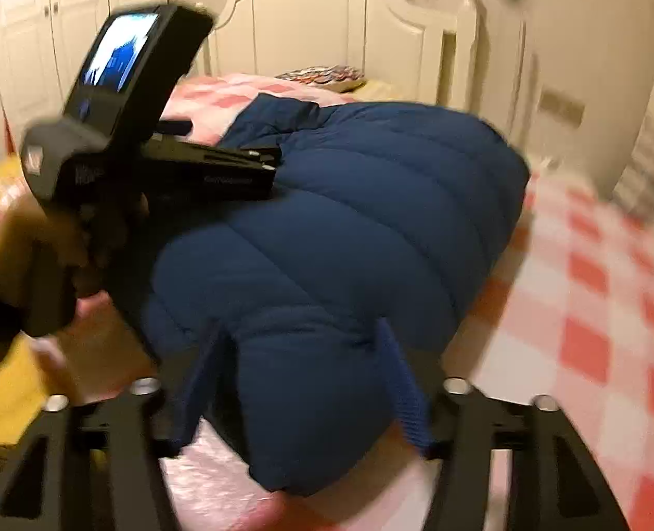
(1) How far away from the viewer does the spot at (340, 21) sit? Tell me briefly.
Solution: 1060 mm or so.
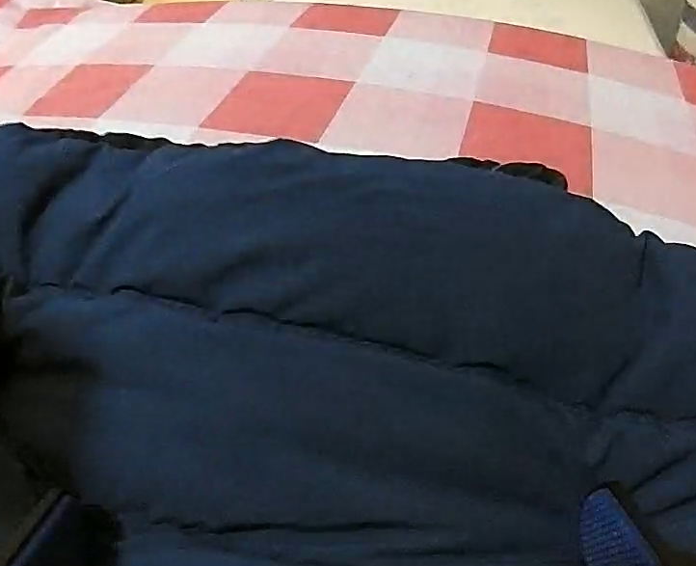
(2) How far away from the viewer does the spot at (1, 203) sit? Tell me briefly.
Solution: 153 mm or so.
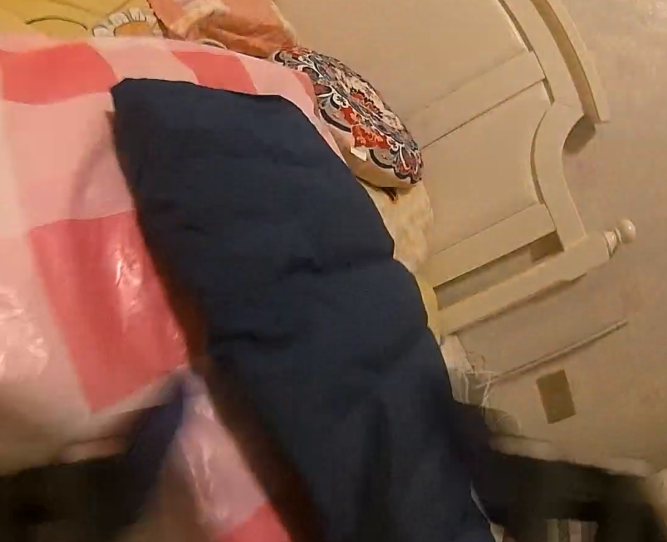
(3) How far away from the viewer does the spot at (529, 44) sit? Tell me briefly.
Solution: 684 mm or so.
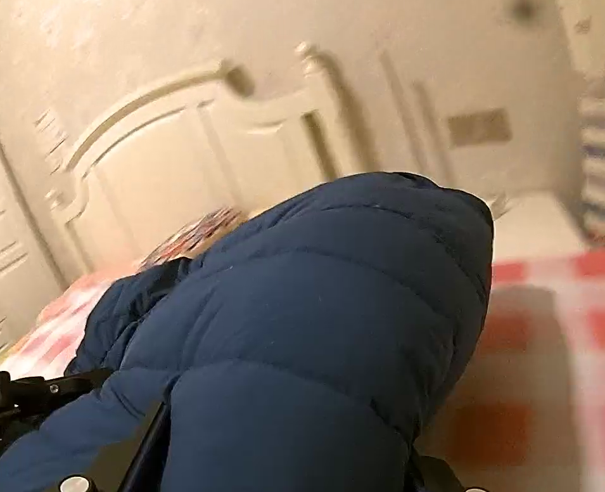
(4) How far away from the viewer does the spot at (249, 349) sit? Tell me briefly.
Solution: 103 mm or so.
